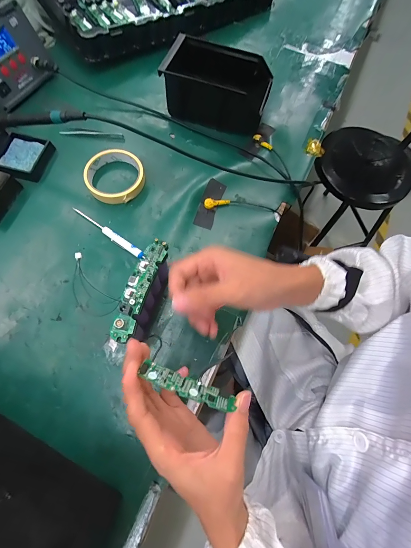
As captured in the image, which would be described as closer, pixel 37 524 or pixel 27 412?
pixel 37 524

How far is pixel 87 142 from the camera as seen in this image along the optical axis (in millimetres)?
469

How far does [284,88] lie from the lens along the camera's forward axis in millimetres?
531

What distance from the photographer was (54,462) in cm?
29.0

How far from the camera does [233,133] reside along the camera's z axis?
1.566ft

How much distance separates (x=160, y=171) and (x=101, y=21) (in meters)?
0.338

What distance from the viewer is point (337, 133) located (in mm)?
914

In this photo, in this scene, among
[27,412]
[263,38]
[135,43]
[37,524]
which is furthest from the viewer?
[263,38]

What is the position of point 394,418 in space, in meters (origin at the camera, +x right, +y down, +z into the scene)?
(0.200, 0.153, 0.290)

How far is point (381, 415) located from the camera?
308 millimetres

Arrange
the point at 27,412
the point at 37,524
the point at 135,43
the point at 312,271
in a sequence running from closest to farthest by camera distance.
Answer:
the point at 37,524 → the point at 312,271 → the point at 27,412 → the point at 135,43

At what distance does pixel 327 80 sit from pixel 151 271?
548 mm

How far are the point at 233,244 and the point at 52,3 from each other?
1.797 ft

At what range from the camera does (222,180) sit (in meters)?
0.441

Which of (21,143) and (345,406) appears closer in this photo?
(345,406)

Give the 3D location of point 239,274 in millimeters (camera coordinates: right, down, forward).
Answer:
(32, 1, 256)

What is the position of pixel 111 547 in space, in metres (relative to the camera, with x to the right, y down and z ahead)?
(-0.097, 0.282, 0.282)

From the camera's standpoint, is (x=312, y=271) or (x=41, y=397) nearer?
(x=312, y=271)

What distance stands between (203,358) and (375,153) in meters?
0.977

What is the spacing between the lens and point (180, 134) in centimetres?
47.4

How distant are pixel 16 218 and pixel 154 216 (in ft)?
0.673

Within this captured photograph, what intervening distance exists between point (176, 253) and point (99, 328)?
0.480 ft

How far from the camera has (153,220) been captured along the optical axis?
16.33 inches
